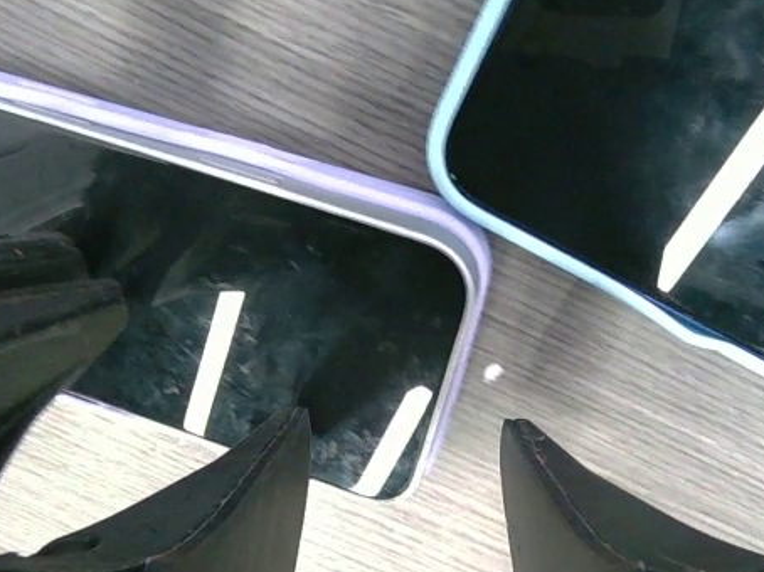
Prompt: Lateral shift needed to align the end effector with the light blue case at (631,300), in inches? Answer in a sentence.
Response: Compared with the fingertips, the light blue case at (631,300) sits off to the side by 1.8 in right.

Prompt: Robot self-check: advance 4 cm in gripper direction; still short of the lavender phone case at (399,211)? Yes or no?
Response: no

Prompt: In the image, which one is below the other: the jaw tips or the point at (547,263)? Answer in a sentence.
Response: The jaw tips appear below the point at (547,263) in the image.

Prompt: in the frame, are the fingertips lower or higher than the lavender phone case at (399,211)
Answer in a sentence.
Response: The fingertips are lower in the frame.

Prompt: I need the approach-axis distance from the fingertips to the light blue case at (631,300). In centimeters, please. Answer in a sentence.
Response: In the gripper's forward direction, the gap from the tips to the light blue case at (631,300) measures 0.8 cm.

